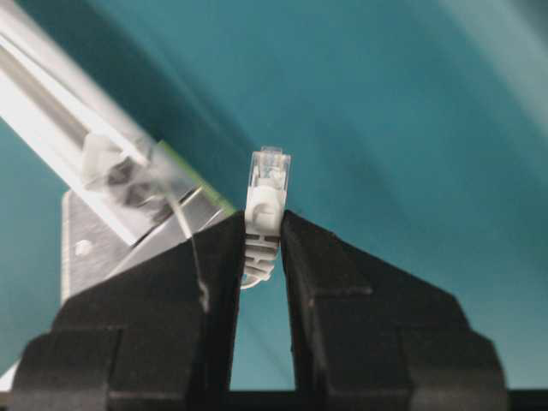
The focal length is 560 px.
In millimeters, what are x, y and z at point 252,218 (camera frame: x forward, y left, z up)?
(153, 5, -1)

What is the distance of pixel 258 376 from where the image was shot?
0.207 m

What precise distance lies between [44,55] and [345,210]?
0.119m

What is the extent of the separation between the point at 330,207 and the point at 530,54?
0.344 feet

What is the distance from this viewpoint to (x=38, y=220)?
203 mm

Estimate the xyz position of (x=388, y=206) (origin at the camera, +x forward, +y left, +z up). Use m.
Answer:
(0.216, -0.046, 0.003)

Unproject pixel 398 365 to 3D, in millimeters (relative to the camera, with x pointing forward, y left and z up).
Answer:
(71, -16, -19)

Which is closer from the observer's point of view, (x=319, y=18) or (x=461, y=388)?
(x=461, y=388)

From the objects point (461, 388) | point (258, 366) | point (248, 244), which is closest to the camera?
point (461, 388)

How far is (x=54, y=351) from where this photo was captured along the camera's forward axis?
0.071 m

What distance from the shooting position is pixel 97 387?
0.066 m

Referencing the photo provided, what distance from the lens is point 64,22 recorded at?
21.1cm

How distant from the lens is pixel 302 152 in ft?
0.706

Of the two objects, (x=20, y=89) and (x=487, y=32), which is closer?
(x=20, y=89)

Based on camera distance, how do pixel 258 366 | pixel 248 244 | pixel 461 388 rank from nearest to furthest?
1. pixel 461 388
2. pixel 248 244
3. pixel 258 366

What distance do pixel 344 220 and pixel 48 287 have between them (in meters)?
0.112

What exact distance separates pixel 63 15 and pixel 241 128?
7.9cm

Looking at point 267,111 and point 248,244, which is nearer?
point 248,244

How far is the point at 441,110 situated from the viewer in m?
0.221

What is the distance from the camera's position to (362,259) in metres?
0.104

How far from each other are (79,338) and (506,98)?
0.203 meters

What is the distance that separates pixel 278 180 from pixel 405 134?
8.6 cm

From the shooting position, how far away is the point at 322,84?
0.218 metres
